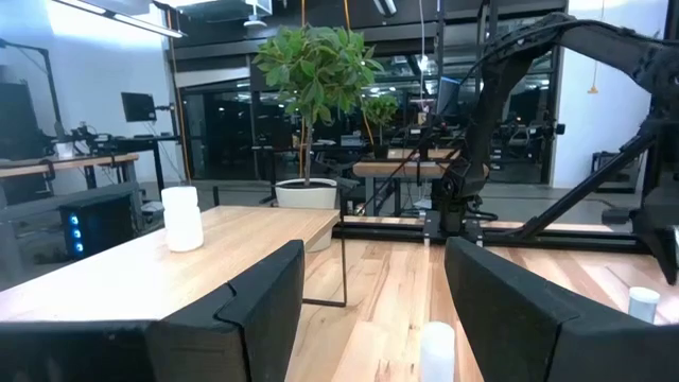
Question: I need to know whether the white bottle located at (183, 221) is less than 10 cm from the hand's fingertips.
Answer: No.

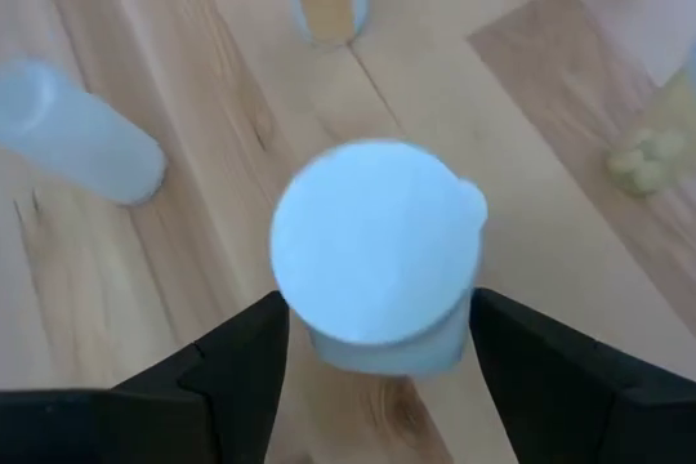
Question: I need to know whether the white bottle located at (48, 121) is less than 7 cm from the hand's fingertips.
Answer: No.

